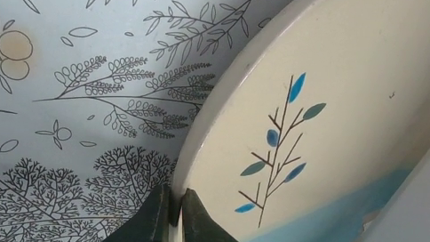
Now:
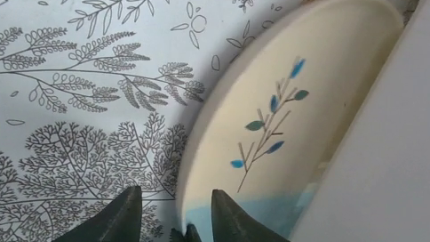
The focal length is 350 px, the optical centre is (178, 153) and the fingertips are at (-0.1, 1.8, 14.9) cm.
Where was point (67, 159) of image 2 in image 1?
[130, 181]
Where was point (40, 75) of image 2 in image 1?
[117, 101]
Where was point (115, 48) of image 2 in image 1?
[190, 78]
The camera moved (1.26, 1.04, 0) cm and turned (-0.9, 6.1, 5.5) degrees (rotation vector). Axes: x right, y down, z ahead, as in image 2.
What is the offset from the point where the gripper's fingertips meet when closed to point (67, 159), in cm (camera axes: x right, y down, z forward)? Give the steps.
Same point in image 1: (130, 181)
Lens distortion: small
Without the rotation = (130, 181) rotated by (0.9, -6.1, -5.5) degrees = (94, 182)
Shift in x = 94 − 67 = 27 px
Pixels from centre = 94 − 178 = -84 px
Depth = (focal length × move right − pixels from centre × move ahead) ÷ shift = (350 × 1.26 − (-84) × 0) ÷ 27 = (441 − 0) ÷ 27 = 441 ÷ 27 = 16.3 cm
Right of the camera = (x − centre x) × depth ÷ focal length = (67 − 178) × 16.3 ÷ 350 = -5.2 cm
Down from the camera = (y − centre y) × depth ÷ focal length = (159 − 153) × 16.3 ÷ 350 = 0.3 cm
From the fingertips = (right, down, depth) − fingertips = (-5.2, 0.3, 16.3) − (-0.1, 1.8, 14.9) = (-5.1, -1.5, 1.4) cm
Would the fingertips close on that exact spot? no
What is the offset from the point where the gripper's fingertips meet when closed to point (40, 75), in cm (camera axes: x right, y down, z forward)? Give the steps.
Same point in image 1: (117, 101)
Lens distortion: small
Without the rotation = (117, 101) rotated by (0.9, -6.1, -5.5) degrees = (72, 102)
Shift in x = 72 − 40 = 32 px
Pixels from centre = 72 − 178 = -106 px
Depth = (focal length × move right − pixels from centre × move ahead) ÷ shift = (350 × 1.26 − (-106) × 0) ÷ 32 = (441 − 0) ÷ 32 = 441 ÷ 32 = 13.8 cm
Right of the camera = (x − centre x) × depth ÷ focal length = (40 − 178) × 13.8 ÷ 350 = -5.4 cm
Down from the camera = (y − centre y) × depth ÷ focal length = (75 − 153) × 13.8 ÷ 350 = -3.1 cm
From the fingertips = (right, down, depth) − fingertips = (-5.4, -3.1, 13.8) − (-0.1, 1.8, 14.9) = (-5.3, -4.9, -1.1) cm
Would the fingertips close on that exact spot? no
